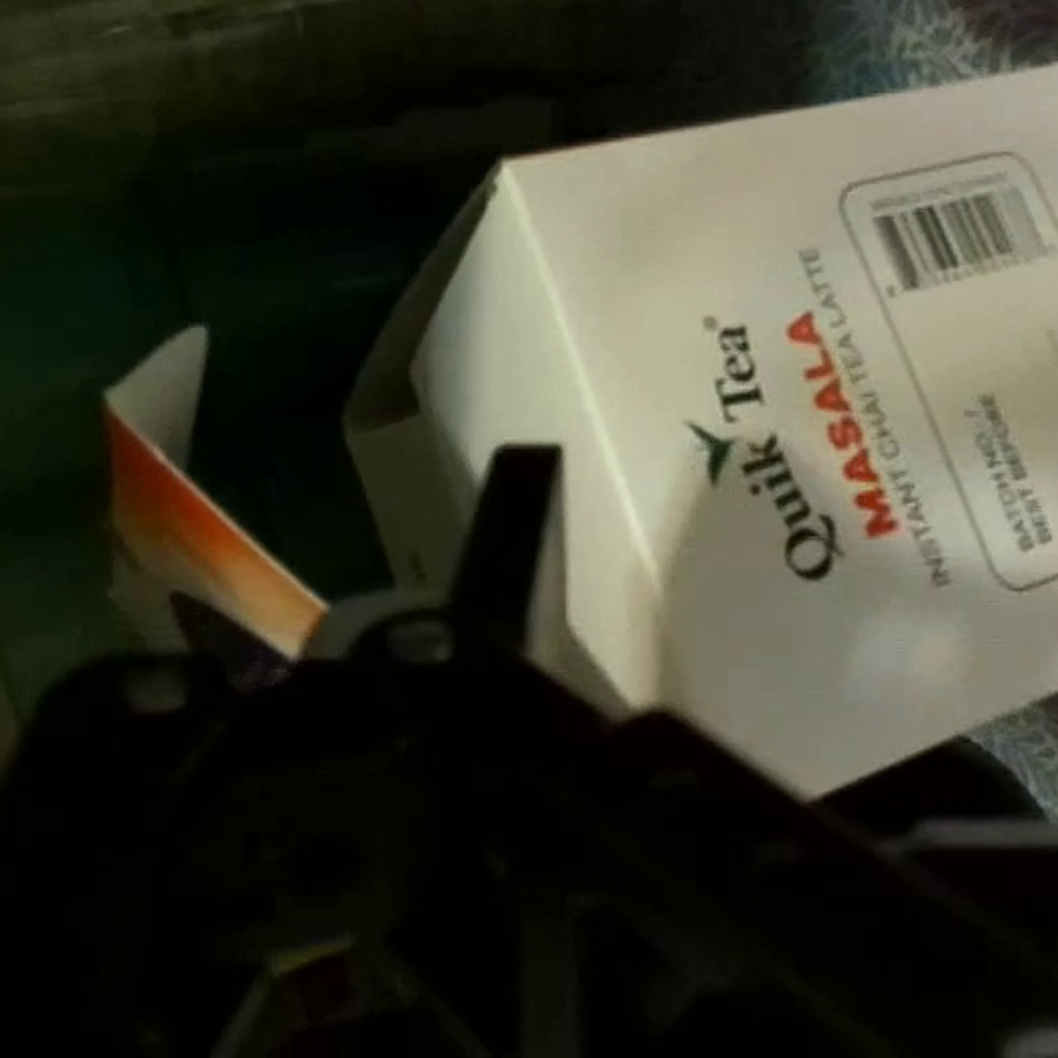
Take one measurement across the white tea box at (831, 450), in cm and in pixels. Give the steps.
Physical size: about 9.5 cm
Edge pixels: (694, 129), (954, 737)
Size in the image = sqrt((954 - 694)^2 + (737 - 129)^2) = 661 px
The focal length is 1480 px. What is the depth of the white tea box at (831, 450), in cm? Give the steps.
Depth = focal length * physical size / size in the image = 1480 * 9.5 / 661 = 21.3 cm
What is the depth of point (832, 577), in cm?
20.3
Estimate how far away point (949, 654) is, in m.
0.21
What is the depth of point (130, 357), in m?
0.37
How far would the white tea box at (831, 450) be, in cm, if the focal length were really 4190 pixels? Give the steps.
Depth = focal length * physical size / size in the image = 4190 * 9.5 / 661 = 60.2 cm
